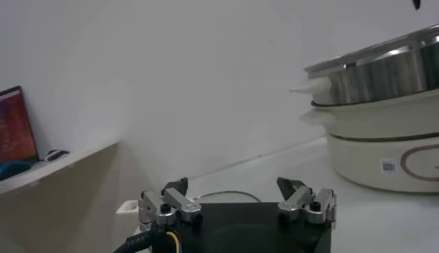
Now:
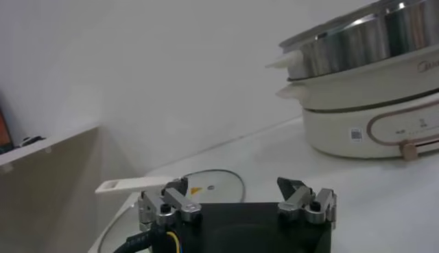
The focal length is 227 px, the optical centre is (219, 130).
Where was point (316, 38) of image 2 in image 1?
[345, 66]
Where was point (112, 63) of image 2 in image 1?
[135, 81]
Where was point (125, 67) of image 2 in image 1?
[147, 85]
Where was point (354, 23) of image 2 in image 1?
[387, 54]
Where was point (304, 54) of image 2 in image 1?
[333, 82]
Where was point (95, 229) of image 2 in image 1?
[110, 244]
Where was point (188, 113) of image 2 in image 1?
[207, 132]
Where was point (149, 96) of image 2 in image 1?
[169, 114]
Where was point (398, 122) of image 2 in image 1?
[437, 157]
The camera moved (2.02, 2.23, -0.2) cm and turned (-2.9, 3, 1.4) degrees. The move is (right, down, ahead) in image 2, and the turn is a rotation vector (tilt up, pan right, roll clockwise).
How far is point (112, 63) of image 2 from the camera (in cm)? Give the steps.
In image 1: (135, 81)
Lens distortion: small
Without the rotation = (135, 81) rotated by (2.9, -3, -1.4) degrees = (119, 70)
Parallax in x = 119 - 112 = 7 px, too small to triangulate
Depth by eye ≈ 67.6 cm
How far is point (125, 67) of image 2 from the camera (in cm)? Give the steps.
In image 1: (147, 85)
Lens distortion: small
Without the rotation = (147, 85) rotated by (2.9, -3, -1.4) degrees = (132, 74)
Parallax in x = 132 - 125 = 7 px, too small to triangulate
Depth by eye ≈ 67.9 cm
